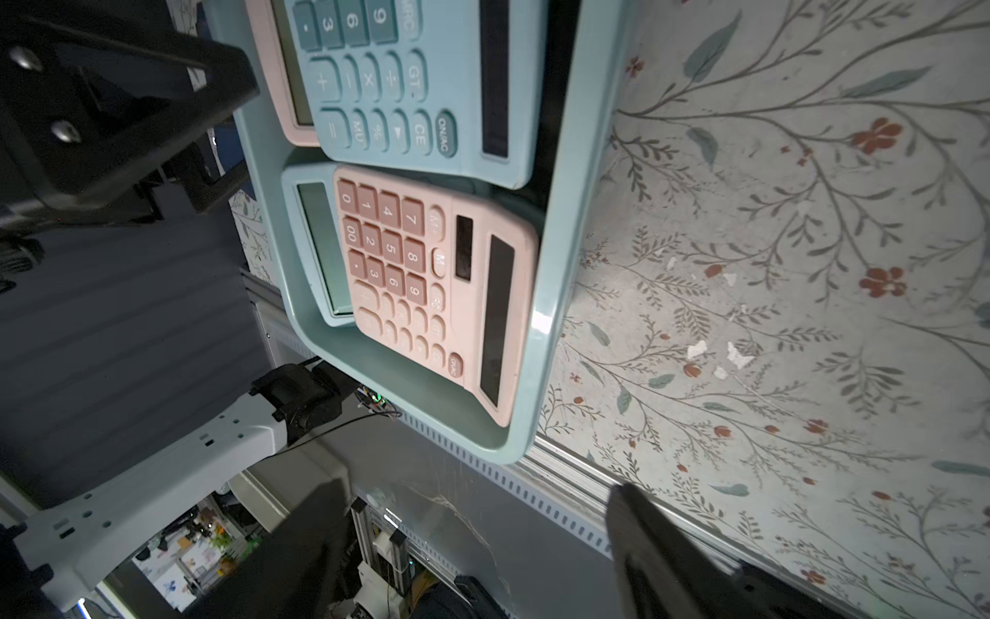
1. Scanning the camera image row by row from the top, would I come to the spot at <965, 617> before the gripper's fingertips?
No.
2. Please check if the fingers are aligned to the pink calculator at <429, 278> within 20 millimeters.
No.
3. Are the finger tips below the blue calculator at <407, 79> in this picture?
Yes.
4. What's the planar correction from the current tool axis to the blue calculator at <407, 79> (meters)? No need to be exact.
Shift 0.04 meters left and 0.10 meters up.
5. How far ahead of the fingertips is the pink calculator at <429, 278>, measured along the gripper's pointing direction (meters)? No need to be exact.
0.13 meters more.
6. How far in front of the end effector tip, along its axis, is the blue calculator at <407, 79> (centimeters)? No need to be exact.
About 13 centimeters.
